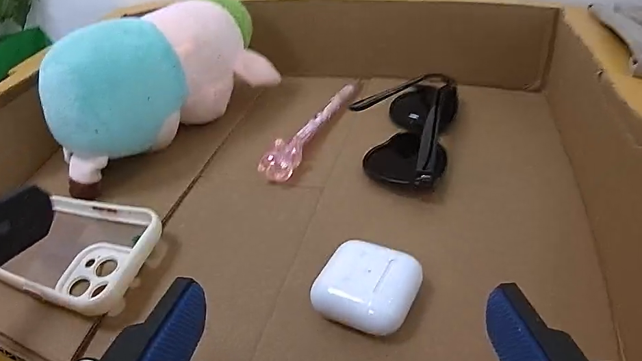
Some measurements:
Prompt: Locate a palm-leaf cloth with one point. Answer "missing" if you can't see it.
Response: missing

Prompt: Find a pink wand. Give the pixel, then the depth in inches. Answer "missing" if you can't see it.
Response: (282,161), 10.6 in

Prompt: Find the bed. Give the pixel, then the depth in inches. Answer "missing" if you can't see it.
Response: missing

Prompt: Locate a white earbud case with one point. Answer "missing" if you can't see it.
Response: (367,288)

